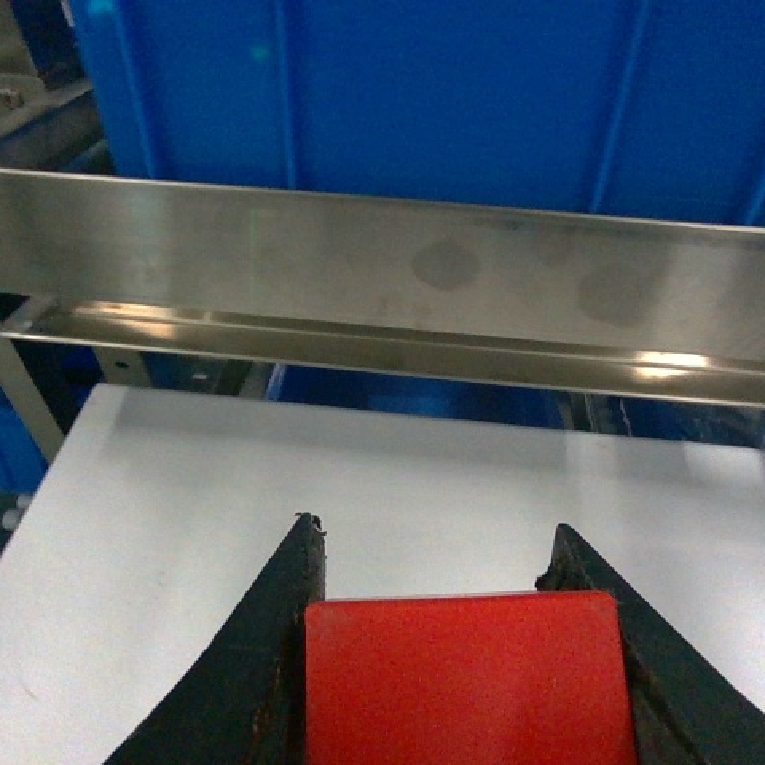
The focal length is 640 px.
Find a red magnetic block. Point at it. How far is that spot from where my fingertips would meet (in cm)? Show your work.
Where the fingertips would meet: at (434, 538), depth ≈ 10.1 cm
Red magnetic block: at (490, 678), depth ≈ 6.5 cm
Ahead = object depth - fingertip depth = 6.5 - 10.1 = -3.6 cm
Right of the fingertips ≈ 0.2 cm
Down from the fingertips ≈ 0.6 cm
Total distance = √(ahead² + right² + down²) = √((-3.6)² + 0.2² + 0.6²) = 3.7 cm
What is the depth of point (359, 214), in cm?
28.9
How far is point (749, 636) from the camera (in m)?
0.34
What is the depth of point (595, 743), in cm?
6.9
